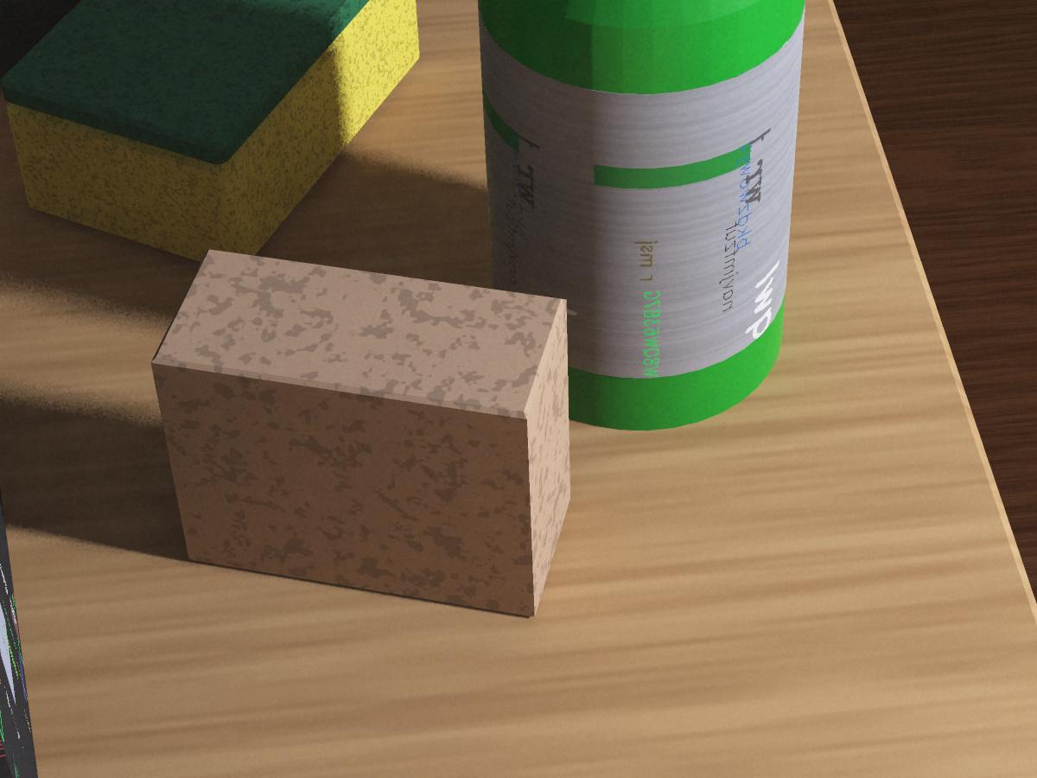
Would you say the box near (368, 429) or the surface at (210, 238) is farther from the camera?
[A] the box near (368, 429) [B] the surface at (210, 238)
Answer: B
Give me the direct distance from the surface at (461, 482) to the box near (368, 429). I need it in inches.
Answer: 0.8 in.
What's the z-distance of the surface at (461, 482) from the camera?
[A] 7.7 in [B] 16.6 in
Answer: B
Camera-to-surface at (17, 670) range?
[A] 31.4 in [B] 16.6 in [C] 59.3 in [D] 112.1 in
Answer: B
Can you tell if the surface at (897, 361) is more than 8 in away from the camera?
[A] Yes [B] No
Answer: A
